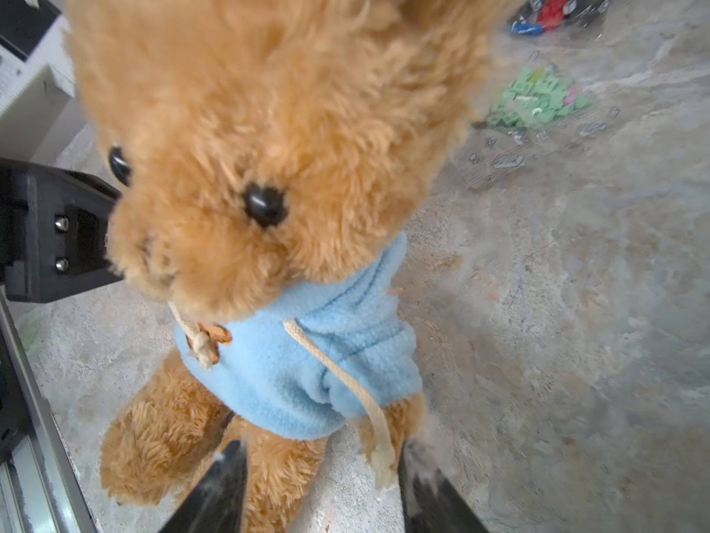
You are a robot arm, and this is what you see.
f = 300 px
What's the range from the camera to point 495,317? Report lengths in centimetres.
Its depth is about 20.7 cm.

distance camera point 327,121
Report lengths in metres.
Approximately 0.070 m.

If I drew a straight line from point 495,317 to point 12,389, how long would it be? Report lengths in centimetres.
That's roughly 45.3 cm.

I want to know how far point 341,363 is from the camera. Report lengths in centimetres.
Point 341,363 sits about 11.9 cm away.

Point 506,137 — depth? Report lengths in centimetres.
Depth: 25.1 cm.

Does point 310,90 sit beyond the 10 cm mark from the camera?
No

